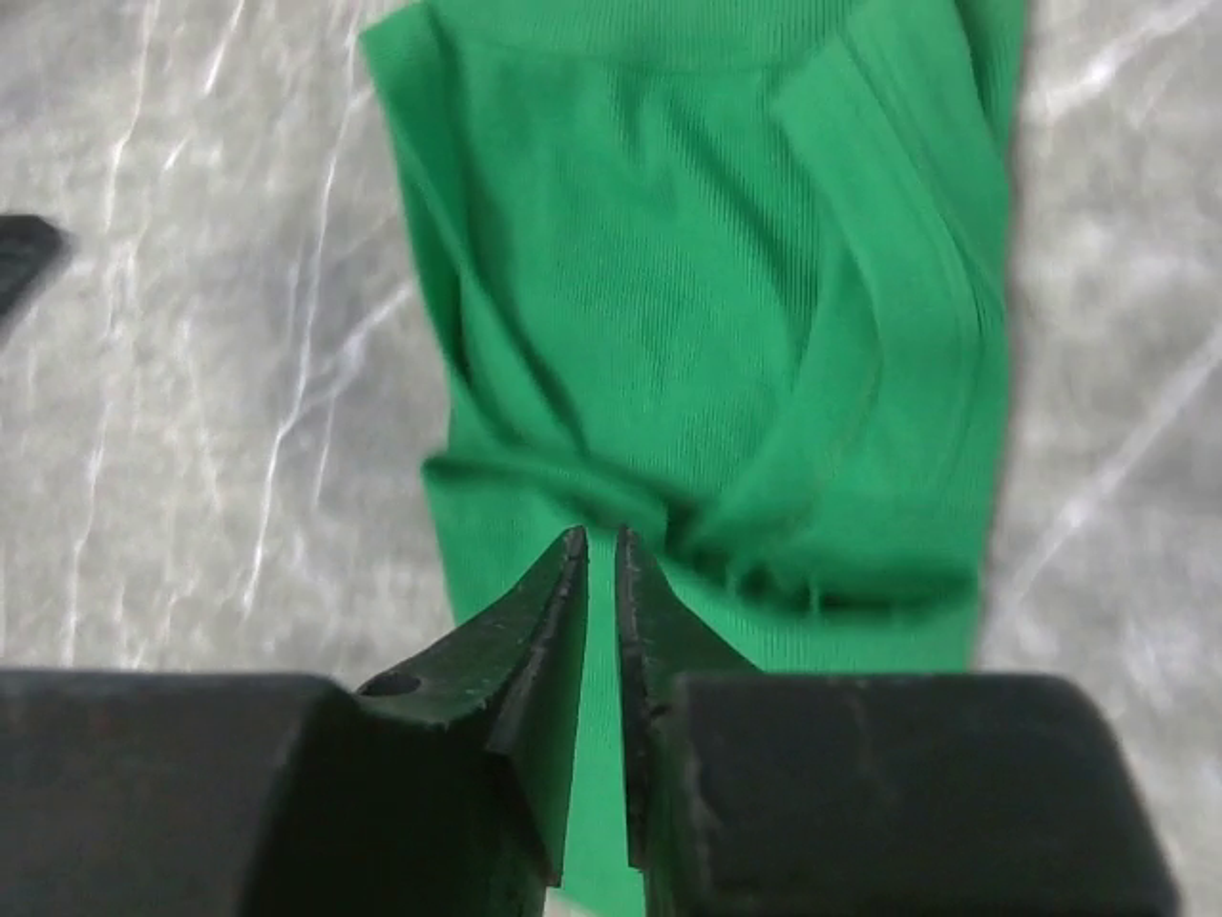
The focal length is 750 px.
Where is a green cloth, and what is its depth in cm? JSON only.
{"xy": [707, 224], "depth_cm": 22.7}
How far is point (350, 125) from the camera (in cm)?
28.8
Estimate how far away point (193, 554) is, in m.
0.395
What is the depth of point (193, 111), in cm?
32.4
